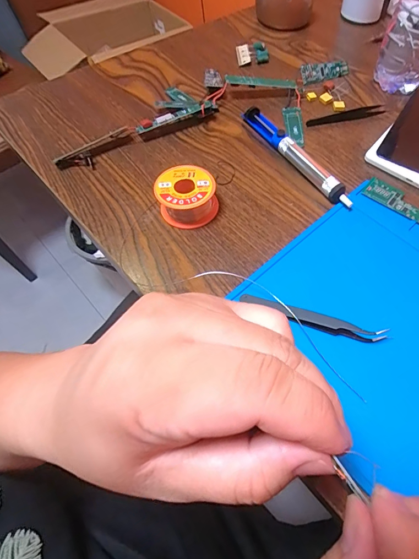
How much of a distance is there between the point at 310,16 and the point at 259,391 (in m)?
0.635

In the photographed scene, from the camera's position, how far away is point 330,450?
11.5 centimetres

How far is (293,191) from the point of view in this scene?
1.118ft

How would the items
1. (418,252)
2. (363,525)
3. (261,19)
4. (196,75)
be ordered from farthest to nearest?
(261,19), (196,75), (418,252), (363,525)

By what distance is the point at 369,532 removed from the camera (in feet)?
0.334

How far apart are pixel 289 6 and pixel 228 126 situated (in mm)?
268

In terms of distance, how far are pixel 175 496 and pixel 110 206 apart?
11.11 inches

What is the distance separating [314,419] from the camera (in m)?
0.109

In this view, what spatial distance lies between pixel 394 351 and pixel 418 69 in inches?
14.12

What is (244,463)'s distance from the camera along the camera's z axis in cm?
12.2

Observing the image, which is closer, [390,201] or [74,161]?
[390,201]

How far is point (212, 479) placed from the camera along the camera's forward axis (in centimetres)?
12.5

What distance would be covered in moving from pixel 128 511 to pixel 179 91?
17.73 inches

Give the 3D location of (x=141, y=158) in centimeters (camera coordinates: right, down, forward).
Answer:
(-6.4, -13.1, 39.4)

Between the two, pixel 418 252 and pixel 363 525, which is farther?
pixel 418 252

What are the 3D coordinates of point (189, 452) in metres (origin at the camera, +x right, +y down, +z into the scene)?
(-0.004, 0.063, 0.131)

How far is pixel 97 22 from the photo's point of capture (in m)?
1.044

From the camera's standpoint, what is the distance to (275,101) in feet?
1.385

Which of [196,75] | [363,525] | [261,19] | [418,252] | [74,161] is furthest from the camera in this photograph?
[261,19]

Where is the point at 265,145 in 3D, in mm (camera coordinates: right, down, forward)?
(71, -153, 383)

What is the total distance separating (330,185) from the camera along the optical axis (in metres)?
0.319

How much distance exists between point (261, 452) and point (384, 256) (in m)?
0.239
